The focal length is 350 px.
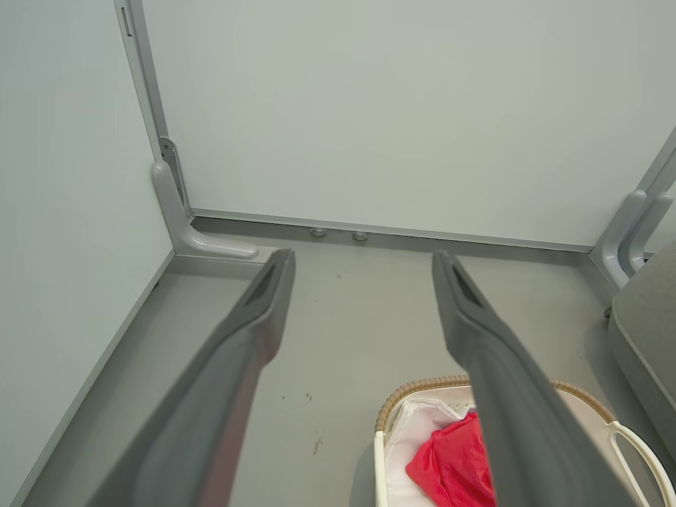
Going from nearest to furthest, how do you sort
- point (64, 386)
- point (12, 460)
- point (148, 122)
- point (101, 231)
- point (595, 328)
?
point (12, 460) → point (64, 386) → point (101, 231) → point (148, 122) → point (595, 328)

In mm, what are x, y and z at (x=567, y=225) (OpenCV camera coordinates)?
(538, -66, 775)

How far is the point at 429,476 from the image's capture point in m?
0.423

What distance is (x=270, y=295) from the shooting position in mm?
94

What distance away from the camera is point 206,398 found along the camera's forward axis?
67mm

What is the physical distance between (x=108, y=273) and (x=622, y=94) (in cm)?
92.2

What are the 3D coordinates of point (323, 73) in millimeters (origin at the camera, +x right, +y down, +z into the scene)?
(-25, -320, 620)

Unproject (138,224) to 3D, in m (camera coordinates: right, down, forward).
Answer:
(-0.326, -0.048, 0.571)

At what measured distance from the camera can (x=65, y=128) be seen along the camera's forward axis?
405 millimetres

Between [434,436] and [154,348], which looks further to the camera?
[154,348]

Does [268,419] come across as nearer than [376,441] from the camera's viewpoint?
No

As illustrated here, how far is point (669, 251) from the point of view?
504 mm

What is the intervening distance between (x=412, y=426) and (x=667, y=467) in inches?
17.57

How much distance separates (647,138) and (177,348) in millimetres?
993

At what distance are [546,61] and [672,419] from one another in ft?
1.985

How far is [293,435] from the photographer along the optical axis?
0.519 meters

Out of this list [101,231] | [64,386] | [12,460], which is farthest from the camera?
[101,231]

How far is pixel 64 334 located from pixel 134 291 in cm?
15.6

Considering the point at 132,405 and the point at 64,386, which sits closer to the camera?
the point at 64,386

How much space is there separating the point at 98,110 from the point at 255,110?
276 millimetres

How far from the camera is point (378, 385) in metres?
0.591

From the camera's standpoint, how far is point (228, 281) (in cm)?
76.6

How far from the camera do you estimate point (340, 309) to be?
72.2 cm
